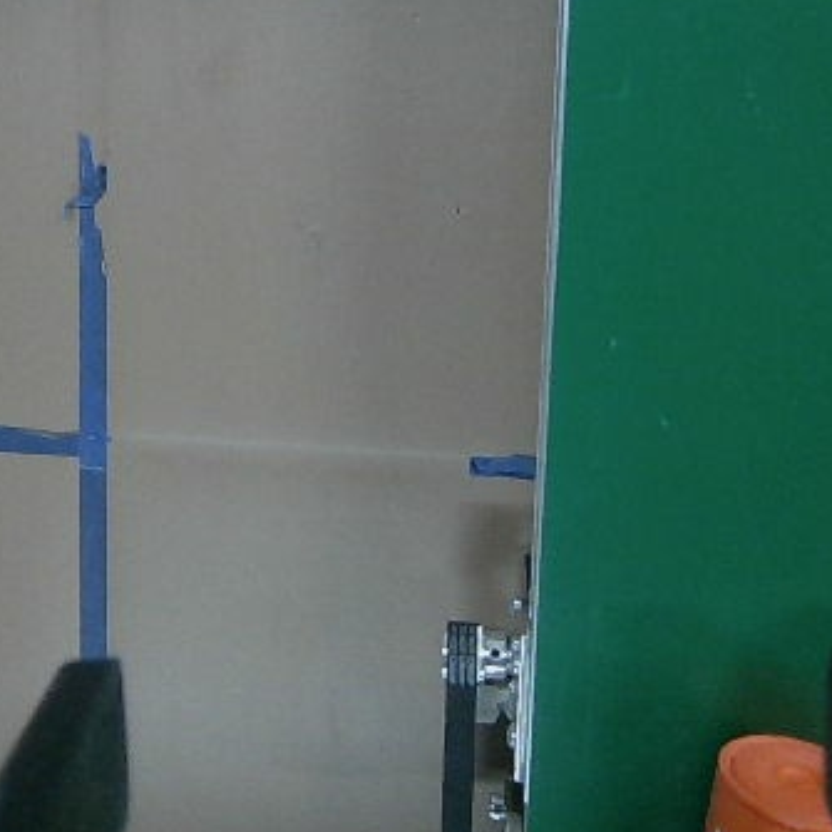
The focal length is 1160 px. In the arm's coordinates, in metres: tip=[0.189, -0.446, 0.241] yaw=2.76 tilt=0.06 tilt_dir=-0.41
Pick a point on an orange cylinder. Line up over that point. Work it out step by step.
Orange cylinder: pixel (781, 776)
Where the gripper would land: (462, 353)
Offset right in the image ≈ 0.088 m
Offset up in the image ≈ -0.107 m
Image right, in the arm's axes = (cos(yaw), sin(yaw)) = (cos(2.76), sin(2.76)) = (-0.928, 0.372)
Image up, in the arm's axes = (-sin(yaw), cos(yaw)) = (-0.372, -0.928)
Move = offset right · image right + offset up · image up = 0.088 · (-0.928, 0.372) + (-0.107) · (-0.372, -0.928) = (-0.042, 0.132) m
New position = tip + move = (0.189, -0.446) + (-0.042, 0.132) = (0.147, -0.314) m
Distance to move = √((-0.042)² + 0.132²) = 0.139 m
Lined up to begin with (within 0.02 m)? 0.139 ≥ 0.02, so no
